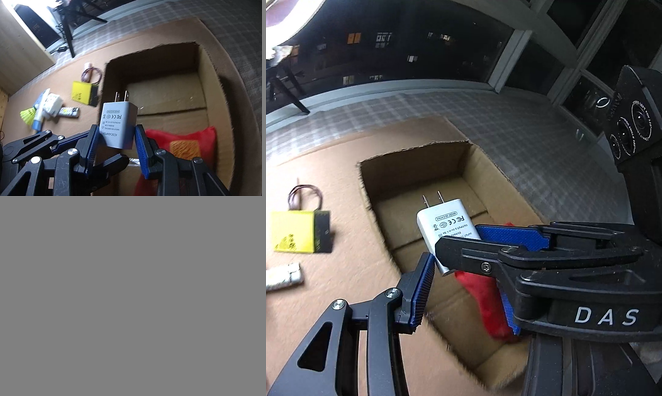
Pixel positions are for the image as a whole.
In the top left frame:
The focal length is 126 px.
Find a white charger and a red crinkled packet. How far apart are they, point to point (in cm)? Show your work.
White charger: pixel (118, 125), depth ≈ 11.6 cm
Red crinkled packet: pixel (187, 143), depth ≈ 12.1 cm
Gap in the image plane ≈ 8.5 cm
Depth gap = 12.1 - 11.6 = 0.5 cm
Straight-line distance = √(gap in the image plane² + depth gap²) = √(8.5² + 0.5²) = 8.5 cm
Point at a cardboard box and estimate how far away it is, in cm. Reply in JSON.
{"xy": [203, 85], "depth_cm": 17.4}
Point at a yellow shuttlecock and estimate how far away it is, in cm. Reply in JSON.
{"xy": [27, 116], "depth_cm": 34.7}
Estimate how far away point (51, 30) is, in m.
0.477
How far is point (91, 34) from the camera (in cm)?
44.3
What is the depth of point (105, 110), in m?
0.130
